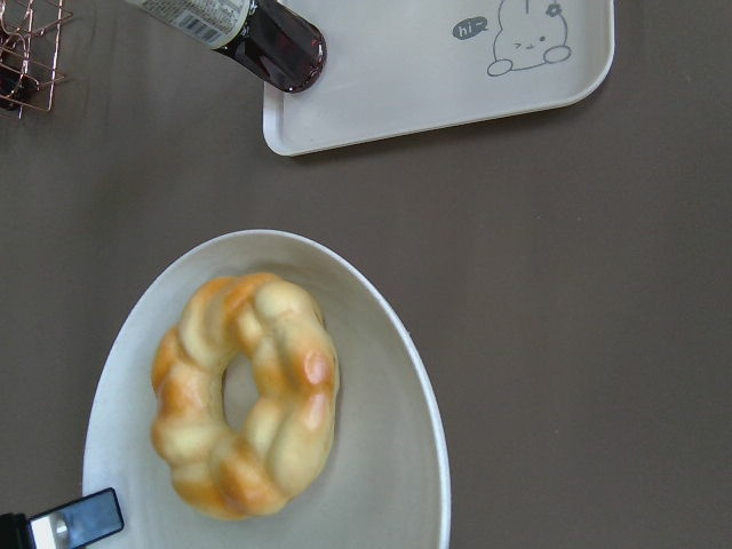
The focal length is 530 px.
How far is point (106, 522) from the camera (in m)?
0.250
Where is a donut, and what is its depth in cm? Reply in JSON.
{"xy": [232, 475], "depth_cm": 20.5}
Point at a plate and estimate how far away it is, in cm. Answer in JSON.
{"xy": [380, 494], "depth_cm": 19.0}
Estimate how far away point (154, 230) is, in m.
0.601
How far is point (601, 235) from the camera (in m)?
0.349
